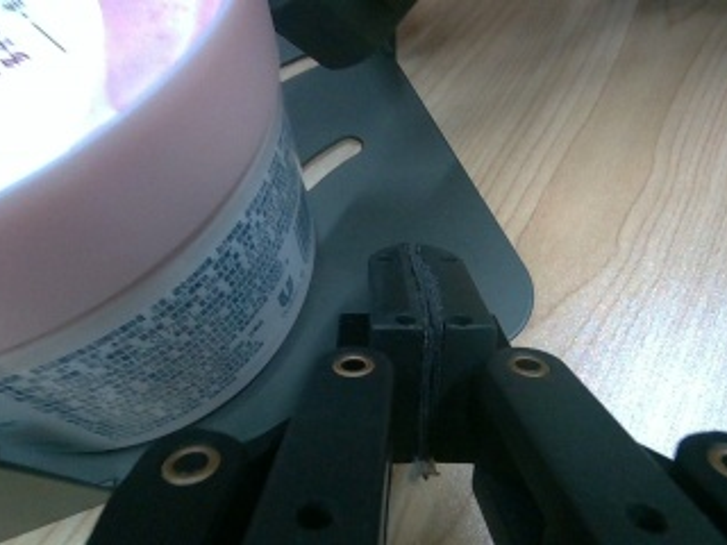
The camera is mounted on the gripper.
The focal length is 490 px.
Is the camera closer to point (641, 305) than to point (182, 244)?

No

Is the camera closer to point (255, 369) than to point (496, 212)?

Yes

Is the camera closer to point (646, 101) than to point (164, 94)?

No

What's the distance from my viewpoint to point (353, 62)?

10.4 centimeters

